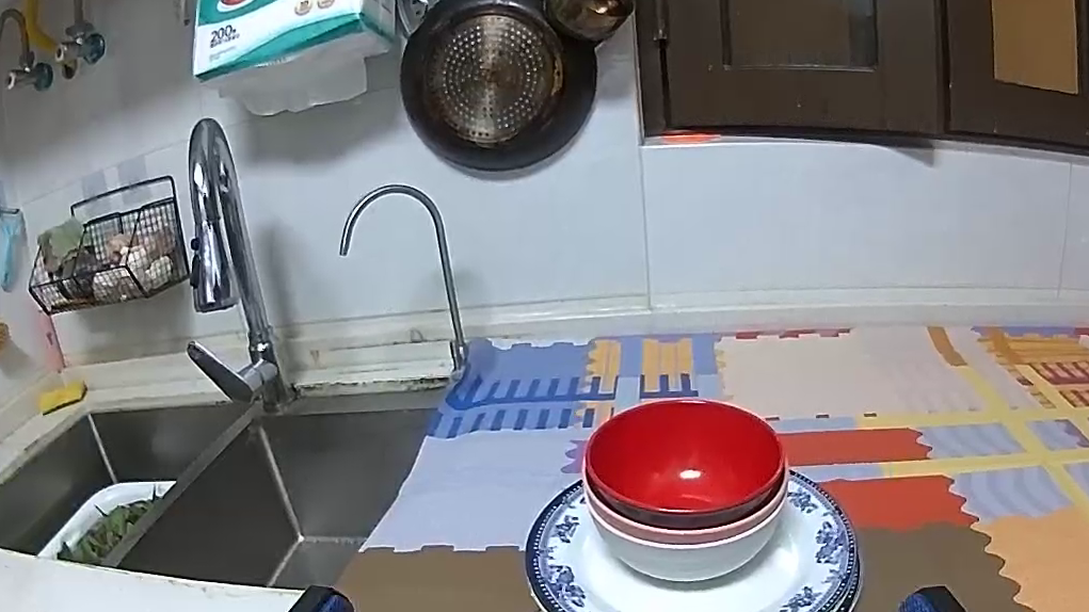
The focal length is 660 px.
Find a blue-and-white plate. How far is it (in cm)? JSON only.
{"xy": [761, 606], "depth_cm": 37.7}
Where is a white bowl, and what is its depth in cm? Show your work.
Position in the image: (701, 563)
Edges: (607, 549), (764, 547)
Apparent size = √((764 − 607)² + (549 − 547)²) = 157 px
Real size ≈ 9.5 cm
Depth = focal length × real size ÷ apparent size = 660 × 9.5 ÷ 157 = 39.9 cm
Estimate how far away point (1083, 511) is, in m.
0.443
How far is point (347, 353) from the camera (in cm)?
83.5
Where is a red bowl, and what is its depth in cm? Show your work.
Position in the image: (689, 462)
Edges: (583, 464), (785, 464)
Apparent size = 785 − 583 = 202 px
Real size ≈ 12.4 cm
Depth = focal length × real size ÷ apparent size = 660 × 12.4 ÷ 202 = 40.5 cm
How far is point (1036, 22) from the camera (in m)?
0.674
